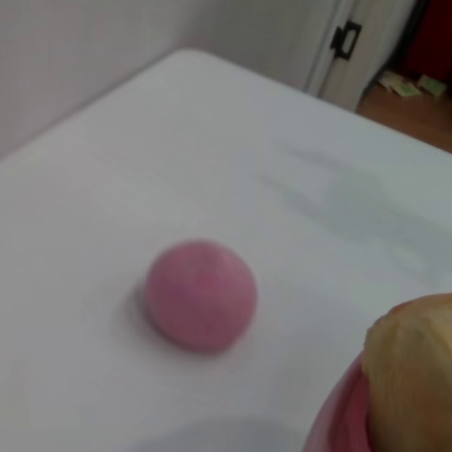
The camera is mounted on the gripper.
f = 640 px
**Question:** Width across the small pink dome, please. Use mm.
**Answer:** 65 mm.

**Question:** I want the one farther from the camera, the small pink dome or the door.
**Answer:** The door.

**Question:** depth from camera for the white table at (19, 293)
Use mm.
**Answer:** 388 mm.

